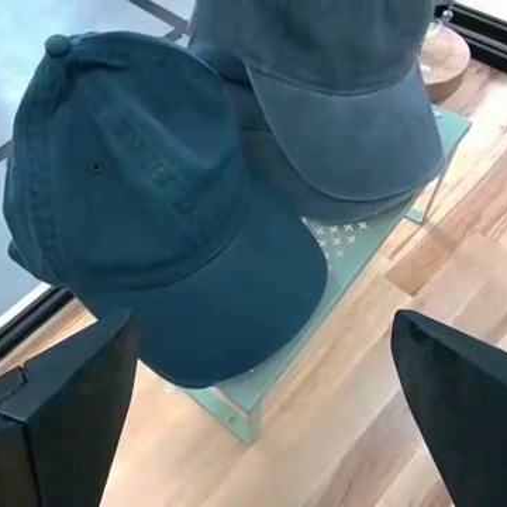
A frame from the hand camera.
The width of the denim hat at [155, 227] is twenty-two centimetres.
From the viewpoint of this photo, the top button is twenty-six centimetres away.
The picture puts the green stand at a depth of thirty-five centimetres.
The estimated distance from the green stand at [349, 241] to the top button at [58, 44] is twenty-four centimetres.
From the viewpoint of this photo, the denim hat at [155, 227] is twenty-seven centimetres away.
